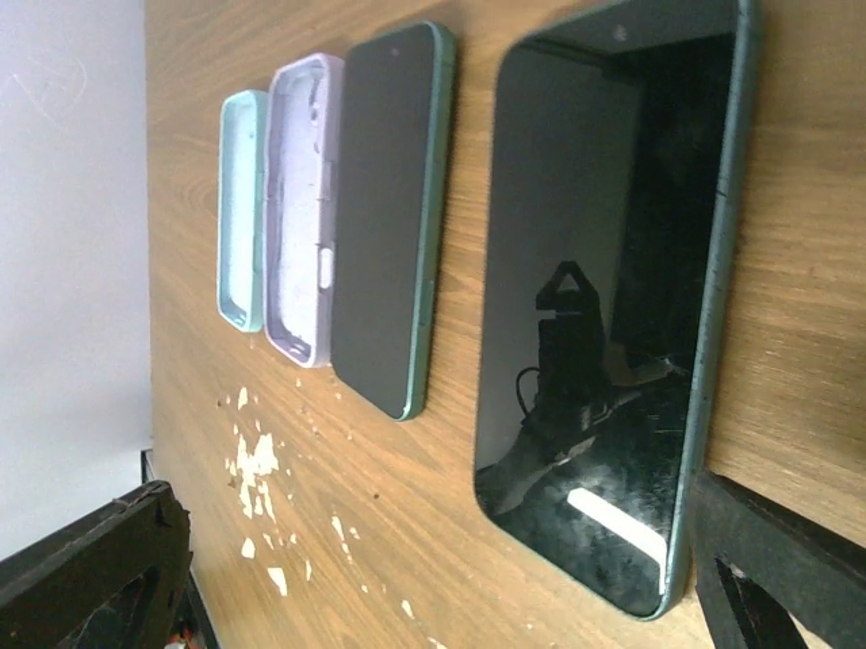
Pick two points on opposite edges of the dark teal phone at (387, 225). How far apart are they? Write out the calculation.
Physical size ≈ 14.5 cm
Opposite edges: (375, 404), (401, 28)
Size in the image = √((401 − 375)² + (404 − 28)²) = 377 px
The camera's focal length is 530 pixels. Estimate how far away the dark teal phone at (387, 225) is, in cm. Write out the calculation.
Depth = focal length × physical size ÷ size in the image = 530 × 14.5 ÷ 377 = 20.4 cm
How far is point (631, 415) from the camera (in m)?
0.126
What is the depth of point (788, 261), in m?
0.104
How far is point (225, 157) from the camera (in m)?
0.369
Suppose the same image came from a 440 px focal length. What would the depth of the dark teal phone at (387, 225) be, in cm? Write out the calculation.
Depth = focal length × physical size ÷ size in the image = 440 × 14.5 ÷ 377 = 16.9 cm
